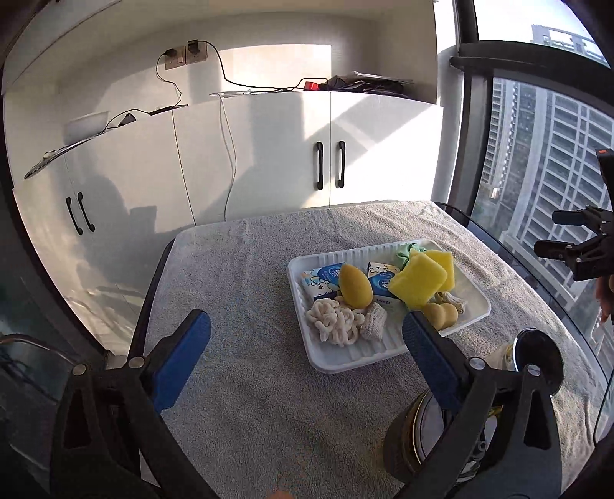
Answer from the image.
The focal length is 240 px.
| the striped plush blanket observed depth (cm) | no striped plush blanket visible |
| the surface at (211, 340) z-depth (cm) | 28 |
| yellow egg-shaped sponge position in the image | (355, 286) |
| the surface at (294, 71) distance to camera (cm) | 76 |
